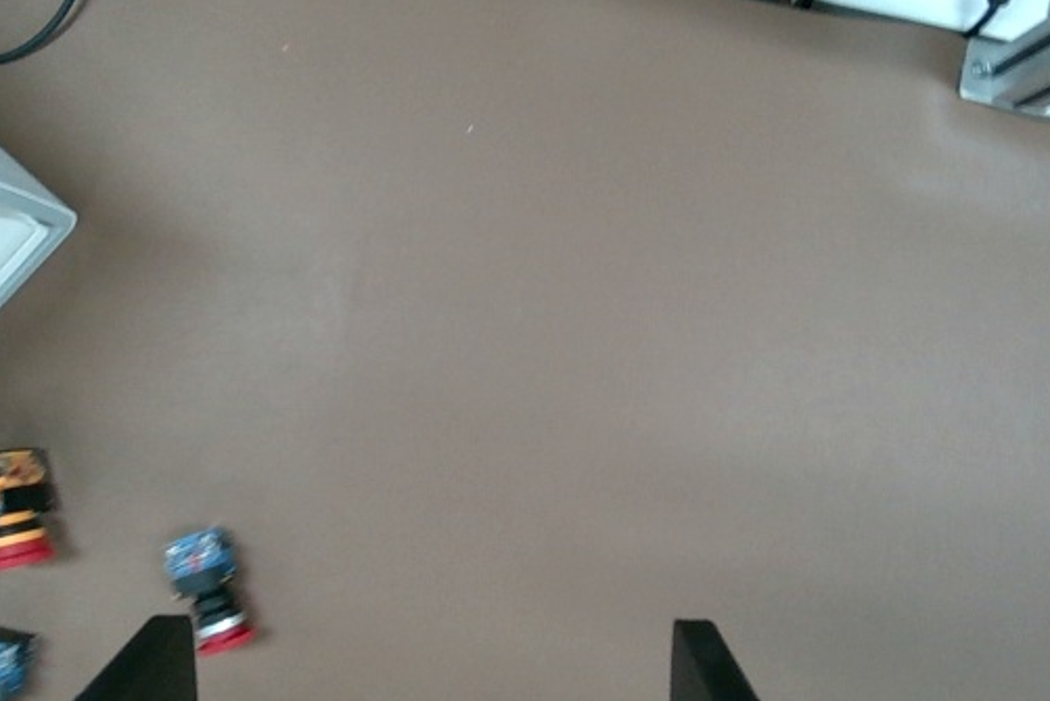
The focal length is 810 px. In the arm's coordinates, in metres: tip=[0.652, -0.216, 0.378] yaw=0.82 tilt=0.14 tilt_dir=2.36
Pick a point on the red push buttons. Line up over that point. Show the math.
Red push buttons: at (206, 586)
Going straight down, the gripper lands at: (468, 481)
Offset right in the image ~ -0.168 m
Offset up in the image ~ -0.063 m
Image right, in the arm's axes = (cos(yaw), sin(yaw)) = (cos(0.82), sin(0.82)) = (0.682, 0.731)
Image up, in the arm's axes = (-sin(yaw), cos(yaw)) = (-0.731, 0.682)
Move = offset right * image right + offset up * image up = -0.168 * (0.682, 0.731) + (-0.063) * (-0.731, 0.682) = (-0.069, -0.166) m
Target = tip + move = (0.652, -0.216) + (-0.069, -0.166) = (0.583, -0.382) m
Distance to move = sqrt((-0.069)**2 + (-0.166)**2) = 0.180 m
Lined up before moving (within 0.02 m)? 0.180 >= 0.02, so no
